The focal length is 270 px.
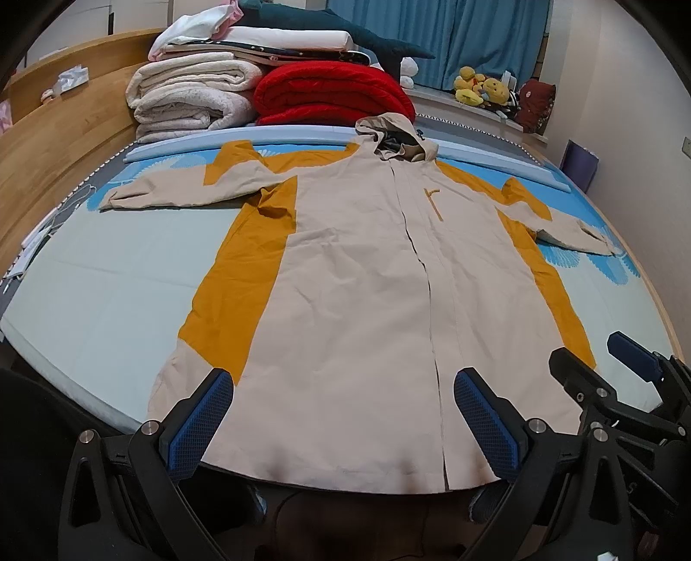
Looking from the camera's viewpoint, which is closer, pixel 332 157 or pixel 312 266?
pixel 312 266

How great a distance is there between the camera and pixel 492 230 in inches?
18.61

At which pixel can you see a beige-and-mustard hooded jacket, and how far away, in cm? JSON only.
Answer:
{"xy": [358, 276], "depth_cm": 34.8}

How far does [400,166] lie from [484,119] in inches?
40.29

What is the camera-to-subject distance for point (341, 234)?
39.1 centimetres

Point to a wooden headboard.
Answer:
(56,143)

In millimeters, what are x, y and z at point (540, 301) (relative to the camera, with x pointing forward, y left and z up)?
(351, -323, -13)

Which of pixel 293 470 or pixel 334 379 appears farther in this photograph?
pixel 334 379

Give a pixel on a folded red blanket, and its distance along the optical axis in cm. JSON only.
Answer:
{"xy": [332, 92], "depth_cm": 69.4}

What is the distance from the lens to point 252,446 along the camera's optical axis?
20.7 cm

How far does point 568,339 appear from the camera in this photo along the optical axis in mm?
303

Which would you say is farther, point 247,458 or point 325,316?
point 325,316

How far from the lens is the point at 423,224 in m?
0.448

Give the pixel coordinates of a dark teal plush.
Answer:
(317,19)

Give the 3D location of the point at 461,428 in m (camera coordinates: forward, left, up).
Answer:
(0.229, -0.120, -0.138)

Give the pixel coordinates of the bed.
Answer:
(108,276)

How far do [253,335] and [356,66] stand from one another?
2.902ft

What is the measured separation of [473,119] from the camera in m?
1.095

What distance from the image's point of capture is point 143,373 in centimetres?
24.1

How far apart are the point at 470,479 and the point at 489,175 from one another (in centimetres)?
83.0

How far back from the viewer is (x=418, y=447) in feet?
0.714

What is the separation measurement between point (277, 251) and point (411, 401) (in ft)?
0.869
